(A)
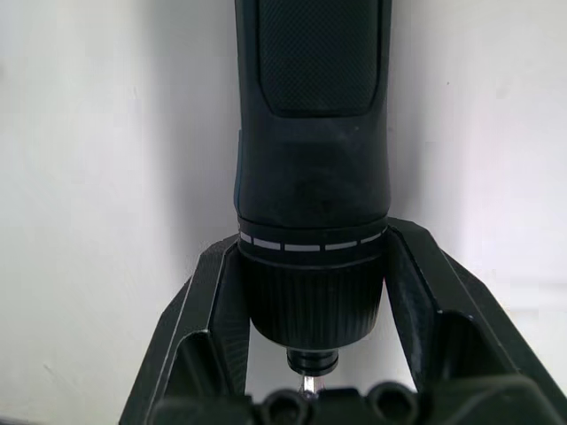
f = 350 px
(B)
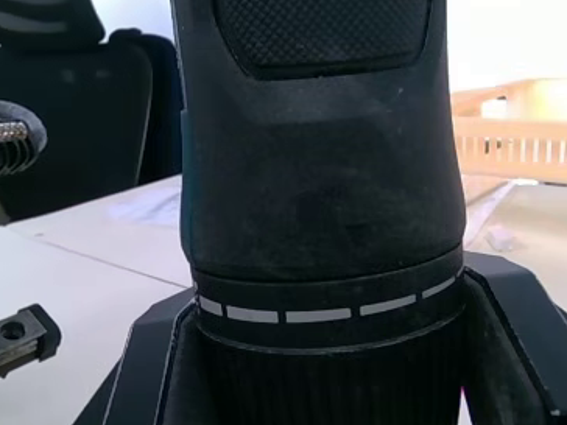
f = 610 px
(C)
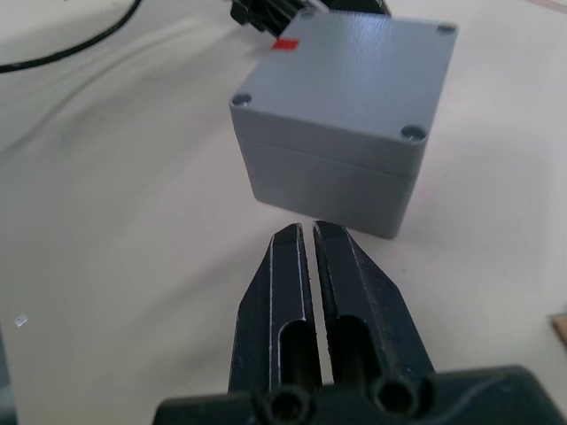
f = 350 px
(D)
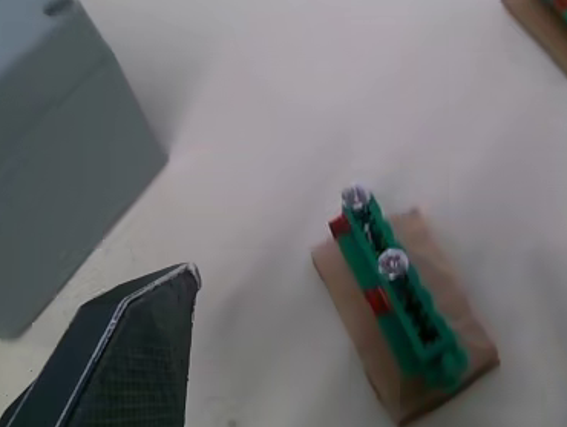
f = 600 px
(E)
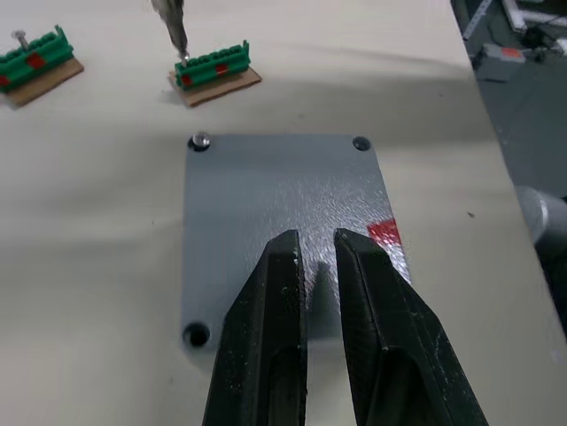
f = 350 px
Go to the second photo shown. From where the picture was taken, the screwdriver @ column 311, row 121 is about 3 inches away.
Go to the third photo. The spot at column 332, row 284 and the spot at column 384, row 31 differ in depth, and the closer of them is the spot at column 332, row 284.
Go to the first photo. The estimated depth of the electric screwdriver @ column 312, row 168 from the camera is 3 inches.
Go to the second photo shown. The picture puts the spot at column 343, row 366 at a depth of 3 inches.
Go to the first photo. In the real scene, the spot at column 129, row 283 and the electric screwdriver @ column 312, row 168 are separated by 4 inches, point to point.
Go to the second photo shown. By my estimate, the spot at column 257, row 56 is 3 inches from the camera.
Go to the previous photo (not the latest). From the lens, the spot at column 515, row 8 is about 7 inches away.
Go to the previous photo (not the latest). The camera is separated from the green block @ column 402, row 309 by 5 inches.
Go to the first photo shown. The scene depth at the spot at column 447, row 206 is 4 inches.
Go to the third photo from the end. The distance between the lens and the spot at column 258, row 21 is 9 inches.
